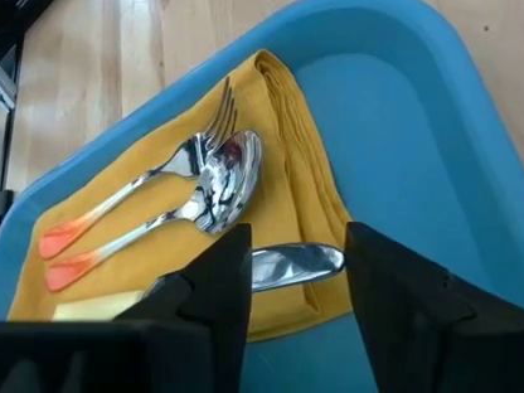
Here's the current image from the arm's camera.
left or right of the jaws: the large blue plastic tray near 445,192 right
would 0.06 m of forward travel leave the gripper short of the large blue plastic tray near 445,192 no
